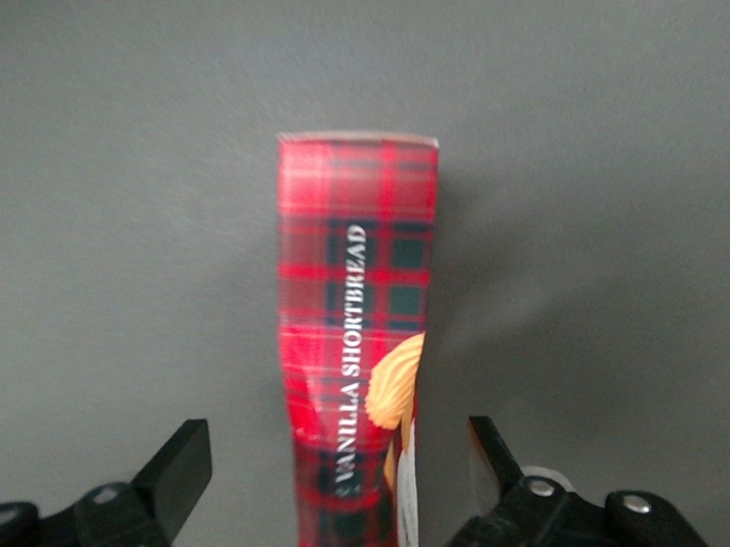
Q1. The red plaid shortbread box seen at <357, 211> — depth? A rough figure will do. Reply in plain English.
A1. Relative to the camera, the red plaid shortbread box seen at <357, 211> sits at a depth of 11 cm.

